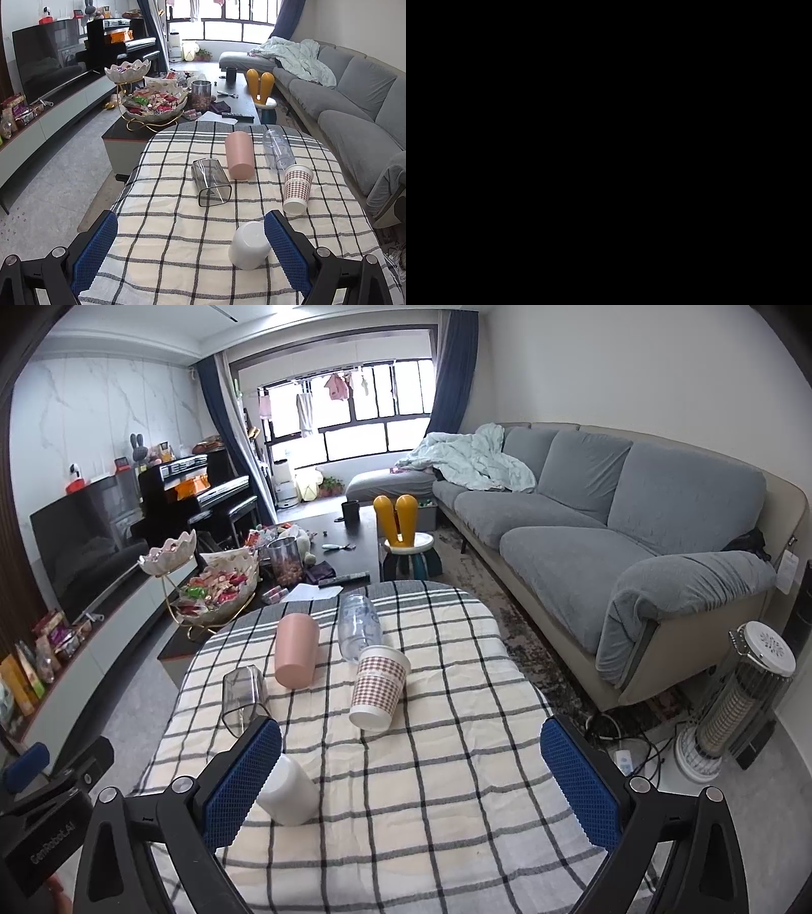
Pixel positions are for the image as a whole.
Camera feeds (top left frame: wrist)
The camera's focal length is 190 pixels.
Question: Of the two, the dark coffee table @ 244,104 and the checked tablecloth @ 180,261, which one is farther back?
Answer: the dark coffee table

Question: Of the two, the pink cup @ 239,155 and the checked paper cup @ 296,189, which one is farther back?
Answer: the pink cup

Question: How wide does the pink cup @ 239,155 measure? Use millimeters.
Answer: about 66 mm

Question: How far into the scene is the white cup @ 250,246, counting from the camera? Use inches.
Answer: about 9.8 in

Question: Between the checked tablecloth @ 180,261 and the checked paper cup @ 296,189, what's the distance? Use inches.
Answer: about 10.2 in

